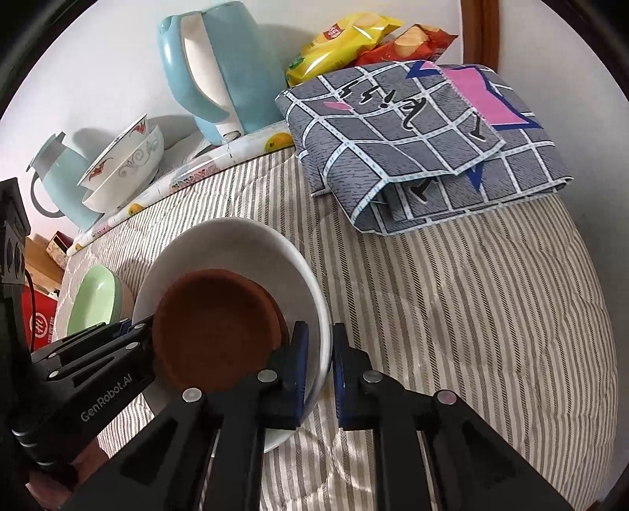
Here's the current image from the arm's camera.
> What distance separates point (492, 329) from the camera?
Maybe 12.9 cm.
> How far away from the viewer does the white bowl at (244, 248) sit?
That's 13.1 cm.
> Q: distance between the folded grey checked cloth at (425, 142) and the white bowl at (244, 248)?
My estimate is 16.7 cm.
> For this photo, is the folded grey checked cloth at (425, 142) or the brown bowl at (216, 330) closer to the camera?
The brown bowl is nearer the lens.
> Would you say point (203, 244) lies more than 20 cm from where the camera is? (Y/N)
N
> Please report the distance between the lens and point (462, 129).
Somewhere near 16.5 cm.
